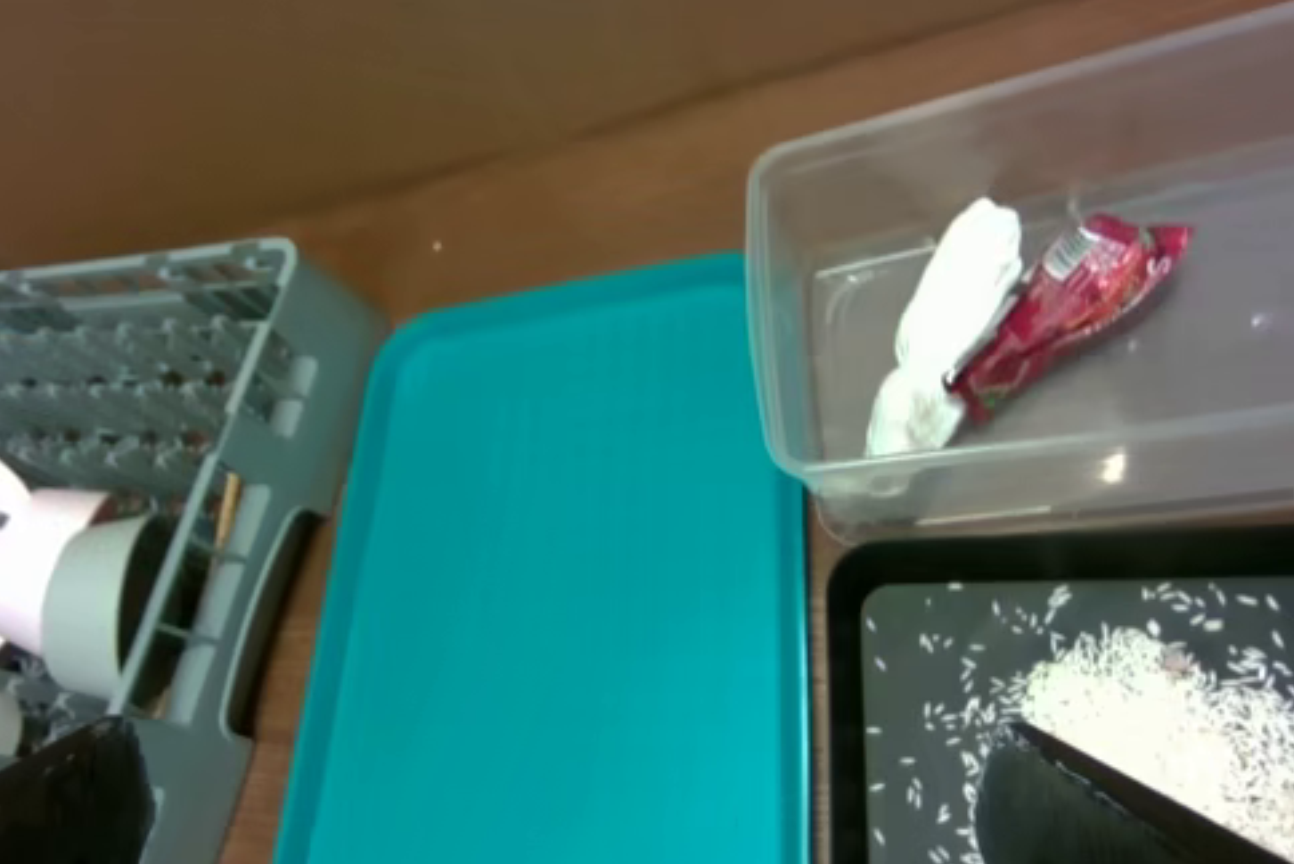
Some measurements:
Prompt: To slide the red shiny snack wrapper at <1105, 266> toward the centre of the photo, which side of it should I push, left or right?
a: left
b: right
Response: b

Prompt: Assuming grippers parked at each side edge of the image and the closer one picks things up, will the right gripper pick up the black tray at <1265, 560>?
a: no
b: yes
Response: b

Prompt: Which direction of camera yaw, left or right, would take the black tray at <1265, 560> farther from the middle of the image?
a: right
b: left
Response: b

